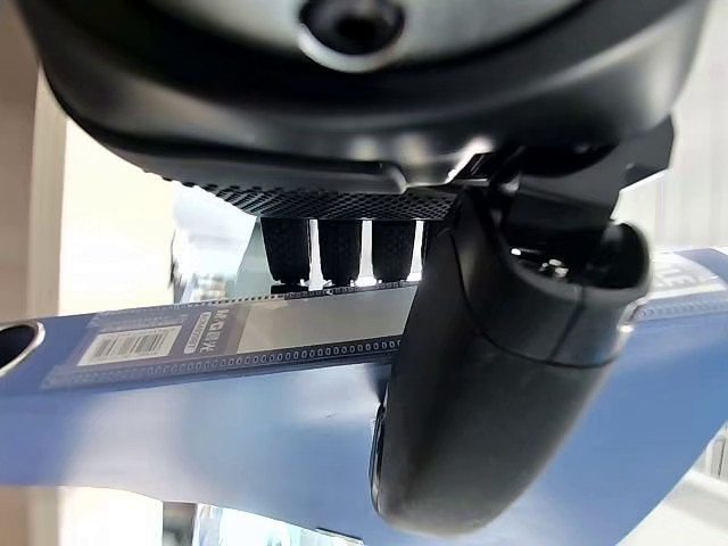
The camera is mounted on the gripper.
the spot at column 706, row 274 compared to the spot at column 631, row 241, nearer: the spot at column 631, row 241
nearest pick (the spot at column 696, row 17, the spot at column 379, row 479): the spot at column 696, row 17
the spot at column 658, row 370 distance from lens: 113 millimetres
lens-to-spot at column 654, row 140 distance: 59 millimetres
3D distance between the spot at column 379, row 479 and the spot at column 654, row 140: 102 millimetres
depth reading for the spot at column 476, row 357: 62 millimetres
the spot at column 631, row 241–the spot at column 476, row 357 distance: 35 millimetres
